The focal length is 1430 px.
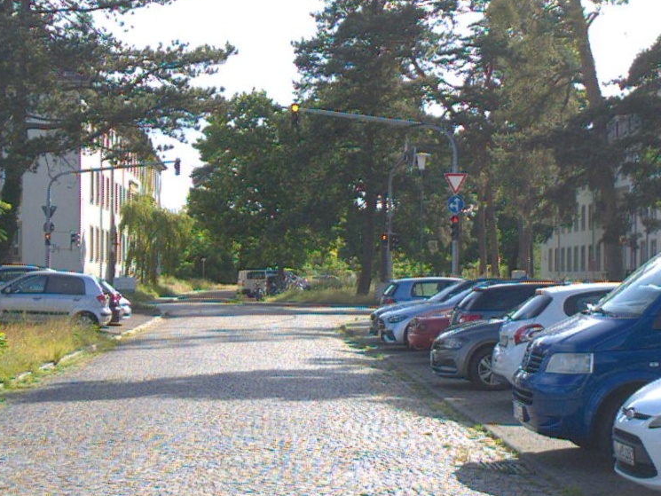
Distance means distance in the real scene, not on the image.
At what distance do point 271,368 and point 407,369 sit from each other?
2.52 m

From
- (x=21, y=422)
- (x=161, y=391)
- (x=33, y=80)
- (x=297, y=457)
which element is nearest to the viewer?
(x=297, y=457)

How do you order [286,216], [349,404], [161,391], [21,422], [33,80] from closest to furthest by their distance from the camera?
[21,422], [349,404], [161,391], [33,80], [286,216]

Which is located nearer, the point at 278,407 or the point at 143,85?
the point at 278,407

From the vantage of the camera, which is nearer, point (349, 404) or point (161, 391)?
point (349, 404)

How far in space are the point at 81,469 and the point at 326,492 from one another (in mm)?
2172

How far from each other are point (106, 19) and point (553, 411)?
4913 centimetres

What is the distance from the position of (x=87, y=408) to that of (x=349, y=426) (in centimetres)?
334

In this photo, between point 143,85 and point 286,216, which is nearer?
point 143,85

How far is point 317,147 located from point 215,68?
21001mm

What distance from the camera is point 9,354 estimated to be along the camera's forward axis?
22.0 meters

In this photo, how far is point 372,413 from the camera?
635 inches

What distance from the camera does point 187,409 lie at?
632 inches

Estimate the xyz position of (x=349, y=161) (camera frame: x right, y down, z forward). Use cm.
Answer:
(101, -456, 7921)

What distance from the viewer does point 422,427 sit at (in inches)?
592

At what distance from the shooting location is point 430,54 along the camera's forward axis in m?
75.5

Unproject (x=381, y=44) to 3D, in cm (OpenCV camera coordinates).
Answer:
(262, -1004, 7471)

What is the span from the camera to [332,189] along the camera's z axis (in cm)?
7641

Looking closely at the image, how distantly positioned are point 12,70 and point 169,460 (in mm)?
41911

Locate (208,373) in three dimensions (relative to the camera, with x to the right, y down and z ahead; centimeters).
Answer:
(-189, 184, 2203)

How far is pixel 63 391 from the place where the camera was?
735 inches

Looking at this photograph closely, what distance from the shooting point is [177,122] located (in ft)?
173

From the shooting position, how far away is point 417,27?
245ft
